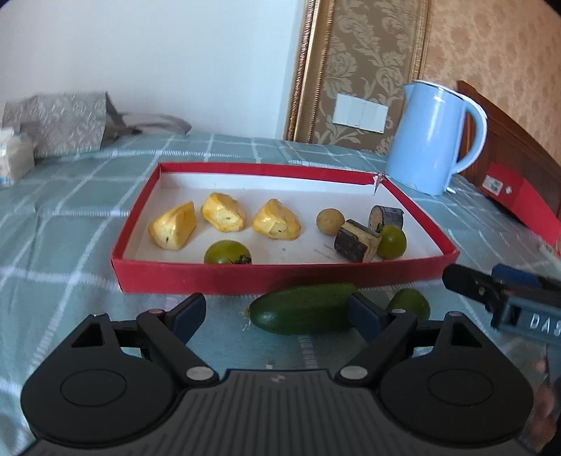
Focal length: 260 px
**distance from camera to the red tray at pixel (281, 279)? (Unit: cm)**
I'd estimate 18.5 centimetres.

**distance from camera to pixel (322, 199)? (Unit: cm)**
I'd estimate 34.5 centimetres.

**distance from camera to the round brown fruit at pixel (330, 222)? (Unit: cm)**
I'd estimate 26.8 centimetres.

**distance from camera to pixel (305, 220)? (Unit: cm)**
I'd estimate 29.4 centimetres.

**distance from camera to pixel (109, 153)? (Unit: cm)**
I'd estimate 40.4 centimetres.

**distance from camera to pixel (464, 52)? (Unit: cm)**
I'd estimate 63.7 centimetres.

